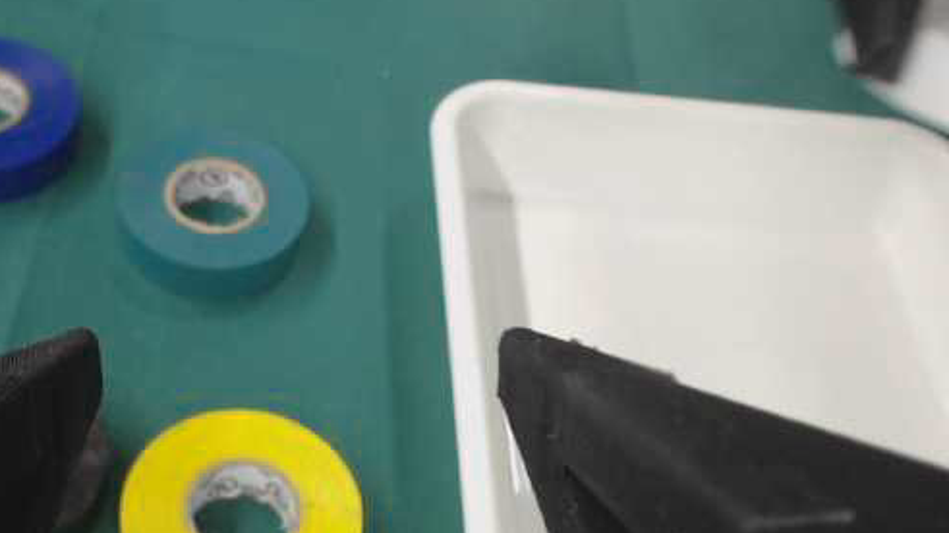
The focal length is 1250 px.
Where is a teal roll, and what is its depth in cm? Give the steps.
Pixel: (211, 207)
Opposite edges: (116, 207), (307, 222)
Size in pixels = √((307 - 116)² + (222 - 207)²) = 192 px
True size ≈ 6.9 cm
Distance = focal length × true size / size in pixels = 1250 × 6.9 / 192 = 44.9 cm
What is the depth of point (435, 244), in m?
0.49
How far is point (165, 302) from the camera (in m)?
0.45
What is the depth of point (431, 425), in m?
0.43
